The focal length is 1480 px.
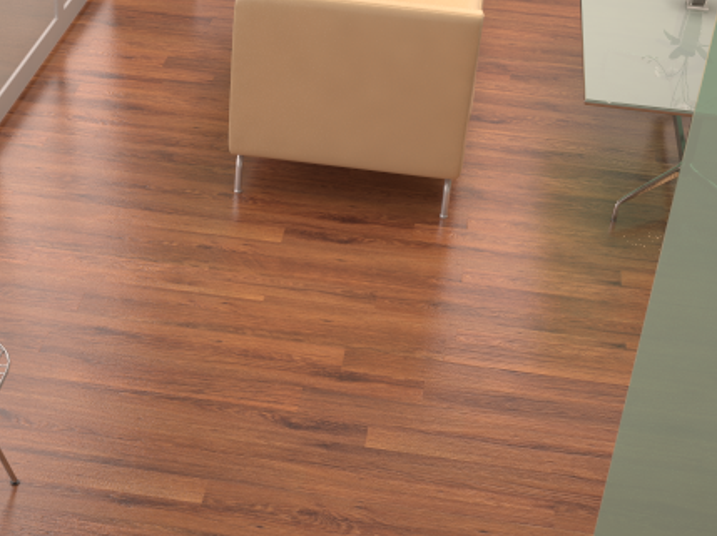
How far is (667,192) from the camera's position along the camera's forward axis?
19.3 feet

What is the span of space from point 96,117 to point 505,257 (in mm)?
1845

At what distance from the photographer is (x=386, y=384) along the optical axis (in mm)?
4618

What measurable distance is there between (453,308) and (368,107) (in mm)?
834

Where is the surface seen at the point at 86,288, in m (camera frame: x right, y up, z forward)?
(-0.92, -0.07, 4.95)

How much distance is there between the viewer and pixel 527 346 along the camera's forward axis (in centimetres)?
487

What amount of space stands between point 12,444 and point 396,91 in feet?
6.43

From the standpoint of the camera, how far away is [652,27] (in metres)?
5.83

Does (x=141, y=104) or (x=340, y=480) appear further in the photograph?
(x=141, y=104)

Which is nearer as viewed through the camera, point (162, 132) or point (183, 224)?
point (183, 224)

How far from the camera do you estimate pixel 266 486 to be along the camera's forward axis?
4.14 metres

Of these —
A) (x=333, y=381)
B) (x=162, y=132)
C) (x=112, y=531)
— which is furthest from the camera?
(x=162, y=132)

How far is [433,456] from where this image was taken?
14.2ft

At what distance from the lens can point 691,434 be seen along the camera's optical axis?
3.44 m

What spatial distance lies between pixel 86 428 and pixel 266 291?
96 cm

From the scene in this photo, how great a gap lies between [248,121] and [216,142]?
21.2 inches

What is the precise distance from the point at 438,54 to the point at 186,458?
1.82m

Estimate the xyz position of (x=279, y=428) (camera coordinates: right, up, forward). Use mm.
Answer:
(-236, -479, 4378)

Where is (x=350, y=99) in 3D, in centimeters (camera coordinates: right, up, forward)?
(-3, 60, 535)

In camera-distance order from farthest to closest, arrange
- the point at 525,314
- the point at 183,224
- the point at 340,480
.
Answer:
1. the point at 183,224
2. the point at 525,314
3. the point at 340,480

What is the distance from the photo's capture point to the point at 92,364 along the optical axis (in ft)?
15.0

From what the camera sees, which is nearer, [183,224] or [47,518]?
[47,518]

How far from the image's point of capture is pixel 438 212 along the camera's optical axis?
5.60 metres
